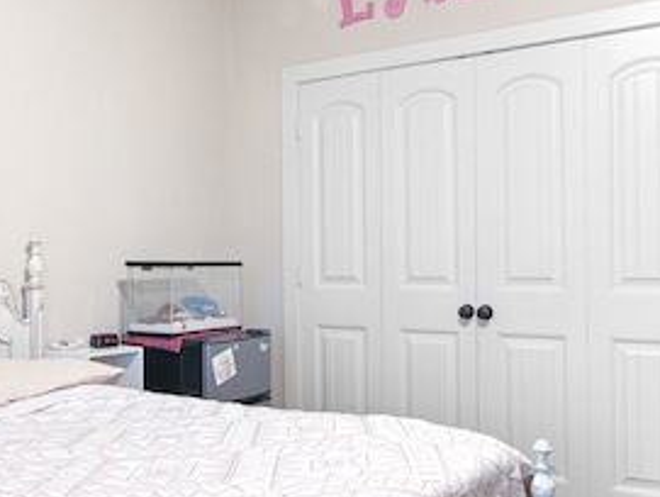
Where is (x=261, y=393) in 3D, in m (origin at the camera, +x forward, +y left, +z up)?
(3.57, 0.31, -0.63)

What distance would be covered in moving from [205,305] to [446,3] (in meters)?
1.68

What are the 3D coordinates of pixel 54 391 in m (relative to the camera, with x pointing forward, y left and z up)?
(2.49, 0.86, -0.45)

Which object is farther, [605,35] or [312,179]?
[312,179]

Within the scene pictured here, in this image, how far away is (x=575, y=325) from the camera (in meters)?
3.35

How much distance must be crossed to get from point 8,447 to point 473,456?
3.57ft

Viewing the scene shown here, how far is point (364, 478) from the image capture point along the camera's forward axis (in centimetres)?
161

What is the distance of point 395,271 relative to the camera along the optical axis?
3728mm

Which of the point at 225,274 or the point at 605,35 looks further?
the point at 225,274

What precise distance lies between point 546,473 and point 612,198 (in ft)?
5.08

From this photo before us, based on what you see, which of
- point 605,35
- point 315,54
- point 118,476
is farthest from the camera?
point 315,54

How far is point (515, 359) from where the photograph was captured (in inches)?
136

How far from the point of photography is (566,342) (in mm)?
3372

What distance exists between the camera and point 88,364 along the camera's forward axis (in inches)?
108

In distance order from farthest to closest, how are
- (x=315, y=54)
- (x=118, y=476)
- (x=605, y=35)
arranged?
(x=315, y=54) > (x=605, y=35) > (x=118, y=476)

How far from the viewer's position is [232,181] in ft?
13.8

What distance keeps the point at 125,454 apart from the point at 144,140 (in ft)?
6.94

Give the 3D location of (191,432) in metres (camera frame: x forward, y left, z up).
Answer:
(2.07, 0.36, -0.47)

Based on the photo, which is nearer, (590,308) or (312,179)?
(590,308)

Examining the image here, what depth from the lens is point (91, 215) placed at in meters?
3.37

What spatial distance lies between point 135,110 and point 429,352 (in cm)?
169

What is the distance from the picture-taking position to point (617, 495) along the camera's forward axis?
10.8 feet

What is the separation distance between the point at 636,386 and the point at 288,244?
164cm
